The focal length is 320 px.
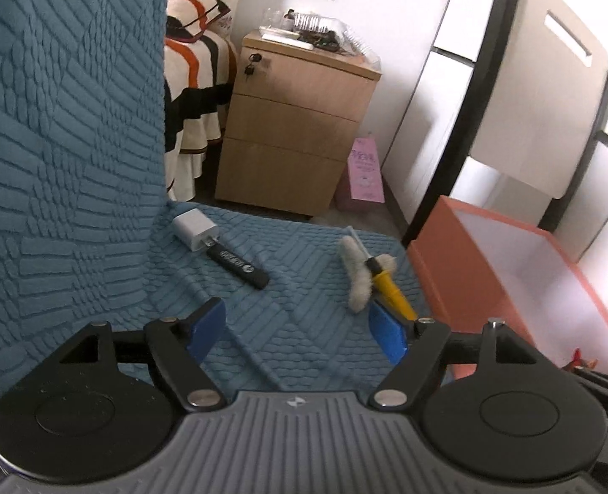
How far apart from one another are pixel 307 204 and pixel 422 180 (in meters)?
0.467

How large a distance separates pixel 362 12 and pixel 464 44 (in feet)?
1.432

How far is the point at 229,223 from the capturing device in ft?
1.417

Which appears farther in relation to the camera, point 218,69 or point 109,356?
point 218,69

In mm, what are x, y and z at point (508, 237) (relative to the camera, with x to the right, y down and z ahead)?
(365, -12, 479)

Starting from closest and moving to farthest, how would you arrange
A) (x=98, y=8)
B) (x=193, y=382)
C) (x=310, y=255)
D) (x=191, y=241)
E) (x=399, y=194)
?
(x=193, y=382)
(x=98, y=8)
(x=191, y=241)
(x=310, y=255)
(x=399, y=194)

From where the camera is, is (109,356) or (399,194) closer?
(109,356)

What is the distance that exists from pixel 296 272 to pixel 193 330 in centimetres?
29.9

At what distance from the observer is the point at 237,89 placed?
81.4cm

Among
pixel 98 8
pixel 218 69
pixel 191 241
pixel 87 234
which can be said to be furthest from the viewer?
pixel 218 69

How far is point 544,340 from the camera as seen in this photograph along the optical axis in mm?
413

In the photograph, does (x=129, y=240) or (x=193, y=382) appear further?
(x=129, y=240)

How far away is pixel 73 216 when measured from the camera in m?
0.190

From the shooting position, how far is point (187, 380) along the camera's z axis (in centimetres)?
6.6

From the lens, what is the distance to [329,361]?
30.9 cm

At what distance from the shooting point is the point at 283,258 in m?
0.409

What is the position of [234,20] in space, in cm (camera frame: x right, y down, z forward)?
(-26.9, -87.8, 97.5)

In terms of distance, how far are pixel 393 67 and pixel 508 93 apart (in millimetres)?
1007

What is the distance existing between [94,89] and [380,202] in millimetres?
1170

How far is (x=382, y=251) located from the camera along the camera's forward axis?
0.470 metres

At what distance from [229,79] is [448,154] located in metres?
0.791

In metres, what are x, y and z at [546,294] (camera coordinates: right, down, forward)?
(0.467, 0.100, 0.472)

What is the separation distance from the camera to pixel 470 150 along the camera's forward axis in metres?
0.398
